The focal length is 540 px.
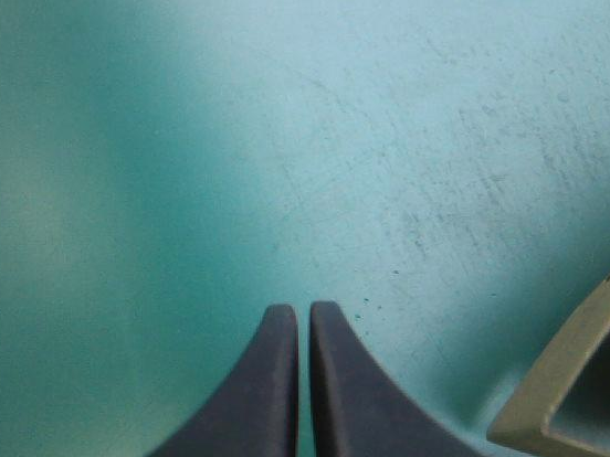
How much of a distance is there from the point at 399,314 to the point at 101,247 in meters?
0.232

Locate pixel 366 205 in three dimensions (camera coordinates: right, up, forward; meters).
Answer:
(0.047, 0.018, 0.421)

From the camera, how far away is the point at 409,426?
0.241ft

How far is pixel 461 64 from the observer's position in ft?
1.468

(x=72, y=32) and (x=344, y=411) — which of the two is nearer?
(x=344, y=411)

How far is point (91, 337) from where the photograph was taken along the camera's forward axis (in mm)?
405

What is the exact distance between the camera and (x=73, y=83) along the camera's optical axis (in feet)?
1.529

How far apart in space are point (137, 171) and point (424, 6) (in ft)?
0.920

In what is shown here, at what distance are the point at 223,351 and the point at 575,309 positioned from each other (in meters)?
0.248

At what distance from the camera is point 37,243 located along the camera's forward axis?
428mm

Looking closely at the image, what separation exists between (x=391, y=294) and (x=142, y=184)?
0.702ft

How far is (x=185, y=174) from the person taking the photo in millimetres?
437

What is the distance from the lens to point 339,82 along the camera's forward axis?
45.0 centimetres

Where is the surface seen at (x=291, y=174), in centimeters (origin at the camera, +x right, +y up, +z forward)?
(-1.1, 4.3, 43.1)

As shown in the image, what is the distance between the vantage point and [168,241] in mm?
422

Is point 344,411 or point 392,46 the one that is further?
point 392,46

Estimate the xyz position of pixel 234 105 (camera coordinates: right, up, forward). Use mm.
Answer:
(-59, 103, 451)

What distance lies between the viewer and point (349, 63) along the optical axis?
17.89 inches

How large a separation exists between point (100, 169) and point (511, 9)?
1.204 feet

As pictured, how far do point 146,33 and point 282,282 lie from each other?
0.255m

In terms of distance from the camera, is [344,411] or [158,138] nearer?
[344,411]
